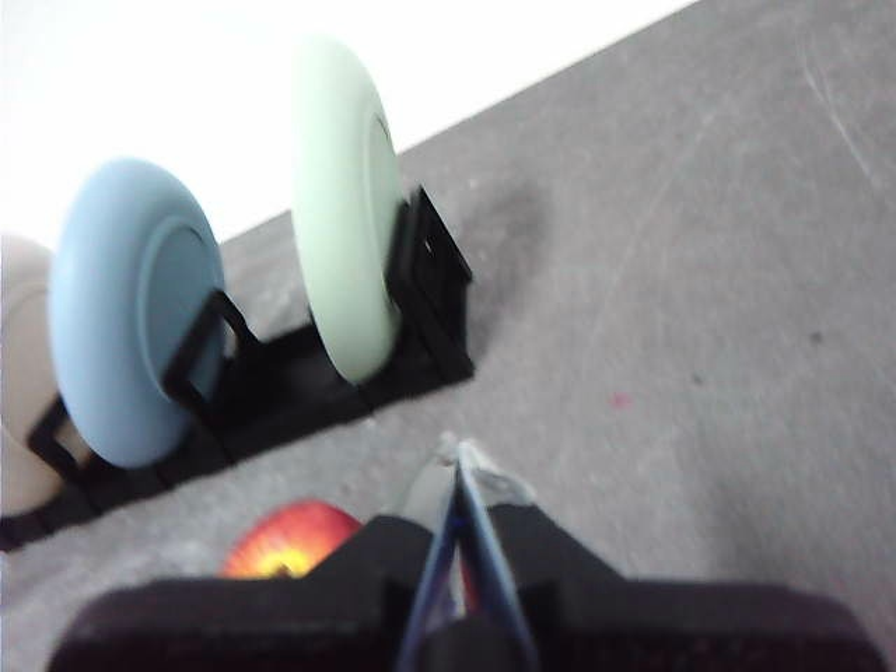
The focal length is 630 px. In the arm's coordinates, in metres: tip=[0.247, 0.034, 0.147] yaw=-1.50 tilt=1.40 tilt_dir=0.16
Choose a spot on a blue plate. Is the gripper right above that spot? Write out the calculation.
Blue plate: pixel (135, 273)
Spot straight below the gripper: below the image
Offset right in the image ≈ -0.194 m
Offset up in the image ≈ 0.218 m
Image right, in the arm's axes = (cos(yaw), sin(yaw)) = (cos(-1.50), sin(-1.50)) = (0.071, -0.997)
Image up, in the arm's axes = (-sin(yaw), cos(yaw)) = (0.997, 0.071)
Move = offset right * image right + offset up * image up = -0.194 * (0.071, -0.997) + 0.218 * (0.997, 0.071) = (0.204, 0.209) m
Goal = tip + move = (0.247, 0.034) + (0.204, 0.209) = (0.451, 0.243) m
Length of the move = sqrt(0.204^2 + 0.209^2) = 0.292 m
Lined up (within 0.02 m)? 0.292 >= 0.02, so no
